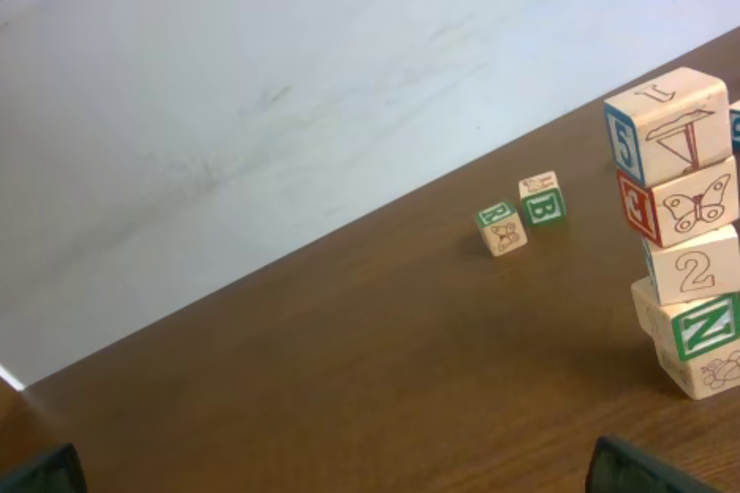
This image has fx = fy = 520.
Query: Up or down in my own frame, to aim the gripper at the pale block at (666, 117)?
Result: You'd move up.
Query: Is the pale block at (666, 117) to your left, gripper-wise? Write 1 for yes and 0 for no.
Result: 0
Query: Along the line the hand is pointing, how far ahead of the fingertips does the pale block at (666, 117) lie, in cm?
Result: I'd say 11.9 centimeters.
